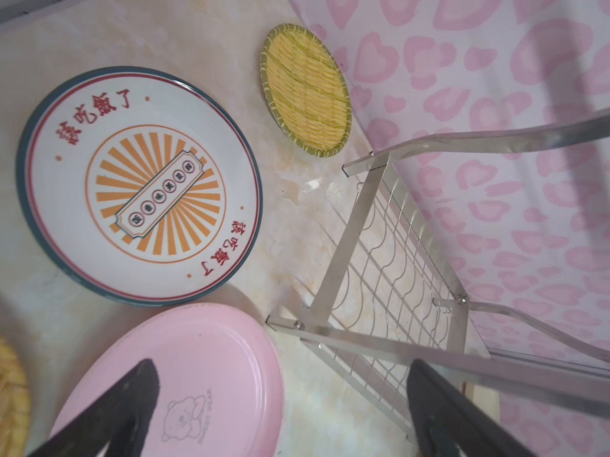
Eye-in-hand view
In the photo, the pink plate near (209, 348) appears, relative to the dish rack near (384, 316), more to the left.
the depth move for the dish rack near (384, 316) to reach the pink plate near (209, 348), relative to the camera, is closer
